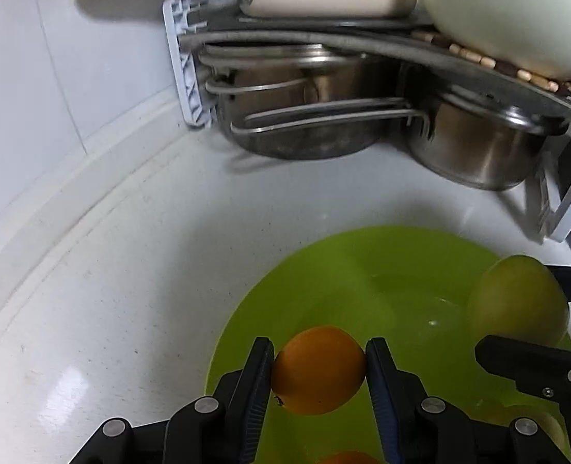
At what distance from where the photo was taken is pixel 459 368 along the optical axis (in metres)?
0.148

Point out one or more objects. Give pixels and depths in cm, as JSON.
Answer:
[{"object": "orange", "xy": [319, 370], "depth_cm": 9.9}]

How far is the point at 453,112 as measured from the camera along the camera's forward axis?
226mm

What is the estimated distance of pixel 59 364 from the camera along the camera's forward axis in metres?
0.172

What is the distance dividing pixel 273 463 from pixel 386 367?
3.21 inches

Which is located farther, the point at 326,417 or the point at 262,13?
the point at 262,13

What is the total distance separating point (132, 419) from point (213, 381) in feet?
0.214

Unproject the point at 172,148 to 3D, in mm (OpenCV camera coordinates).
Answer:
(-132, -98, 344)

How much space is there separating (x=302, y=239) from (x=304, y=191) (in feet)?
0.183

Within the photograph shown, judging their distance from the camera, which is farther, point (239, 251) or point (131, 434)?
point (239, 251)

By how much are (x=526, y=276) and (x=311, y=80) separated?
0.206 m

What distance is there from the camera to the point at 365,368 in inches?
4.17

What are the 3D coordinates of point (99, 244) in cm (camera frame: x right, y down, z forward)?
(-16.7, 0.7, 25.0)

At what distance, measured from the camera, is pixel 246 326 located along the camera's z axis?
16.7 cm

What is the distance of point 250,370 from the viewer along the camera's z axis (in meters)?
0.092

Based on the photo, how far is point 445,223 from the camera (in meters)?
0.234

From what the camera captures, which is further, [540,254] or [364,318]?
[540,254]

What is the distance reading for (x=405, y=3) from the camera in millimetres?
206
